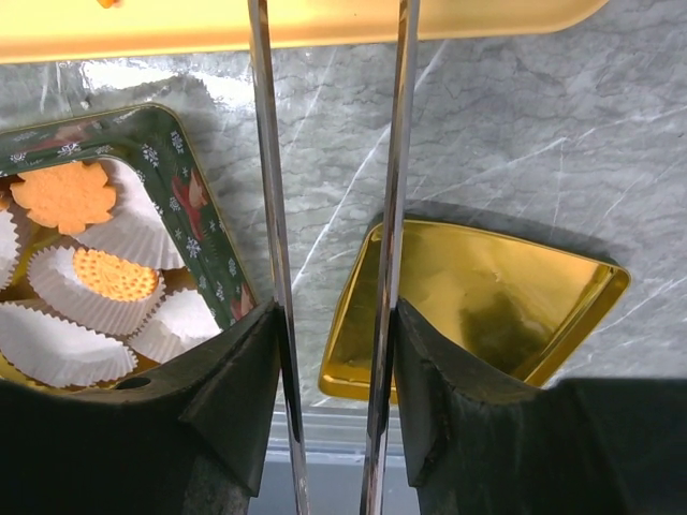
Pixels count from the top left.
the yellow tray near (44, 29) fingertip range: 180 mm
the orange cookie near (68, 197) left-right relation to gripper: Left
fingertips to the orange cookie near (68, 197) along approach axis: 78 mm
